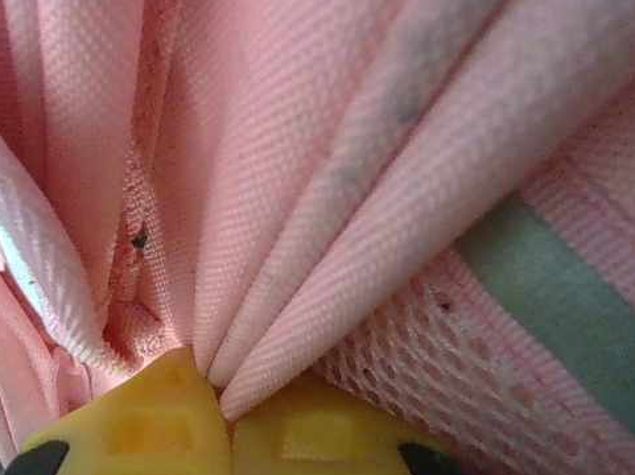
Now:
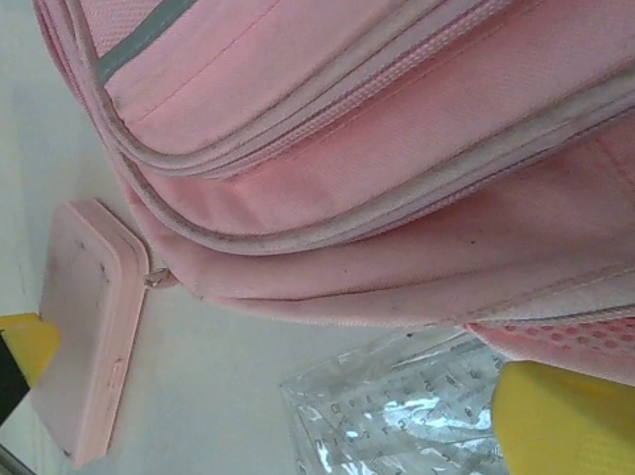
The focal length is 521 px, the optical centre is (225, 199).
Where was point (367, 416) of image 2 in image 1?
out of view
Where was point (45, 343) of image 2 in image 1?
out of view
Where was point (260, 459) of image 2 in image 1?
out of view
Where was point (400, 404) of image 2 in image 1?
out of view
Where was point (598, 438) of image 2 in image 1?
on the gripper
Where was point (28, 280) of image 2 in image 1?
out of view
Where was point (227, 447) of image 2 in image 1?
out of view
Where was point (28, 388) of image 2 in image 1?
out of view
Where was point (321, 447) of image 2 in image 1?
out of view
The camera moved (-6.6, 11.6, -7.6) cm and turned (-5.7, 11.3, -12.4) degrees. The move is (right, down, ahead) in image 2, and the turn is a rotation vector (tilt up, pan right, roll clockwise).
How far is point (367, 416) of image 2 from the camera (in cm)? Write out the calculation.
Match in image 1: out of view, so can't triangulate
Estimated depth ≈ 22.8 cm
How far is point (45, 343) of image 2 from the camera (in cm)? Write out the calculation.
Match in image 1: out of view, so can't triangulate
Estimated depth ≈ 29.8 cm
